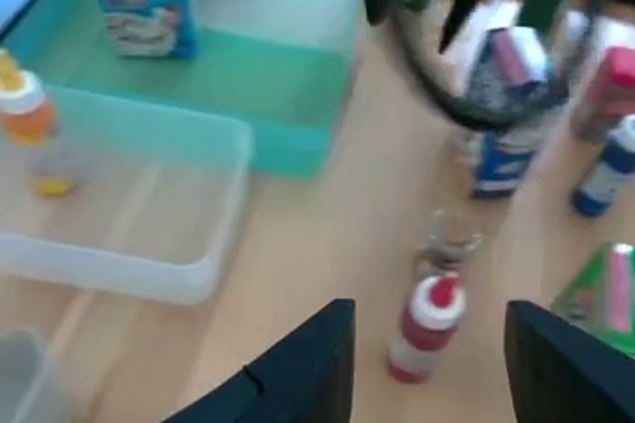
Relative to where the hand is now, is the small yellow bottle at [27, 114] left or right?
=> Left
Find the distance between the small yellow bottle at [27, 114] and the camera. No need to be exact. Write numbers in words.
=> Thirty-seven centimetres
